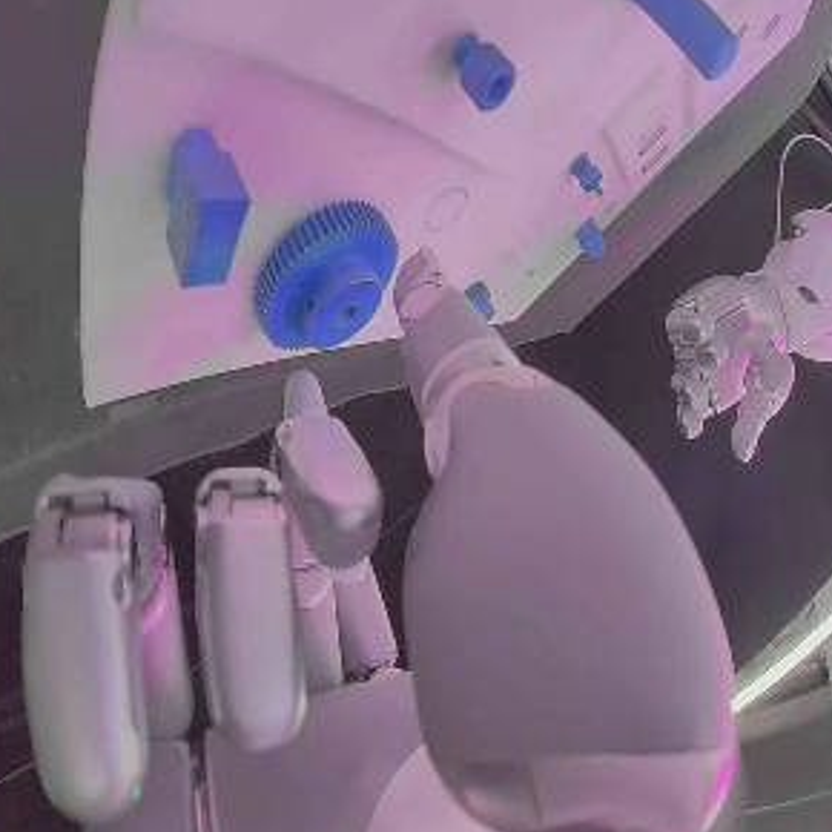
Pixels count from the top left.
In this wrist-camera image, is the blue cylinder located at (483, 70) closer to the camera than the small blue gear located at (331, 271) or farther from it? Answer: closer
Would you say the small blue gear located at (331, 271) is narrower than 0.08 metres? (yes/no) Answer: yes
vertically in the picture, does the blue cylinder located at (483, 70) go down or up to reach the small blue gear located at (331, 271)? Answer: down
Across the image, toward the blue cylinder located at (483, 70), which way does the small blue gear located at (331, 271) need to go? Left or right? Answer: right
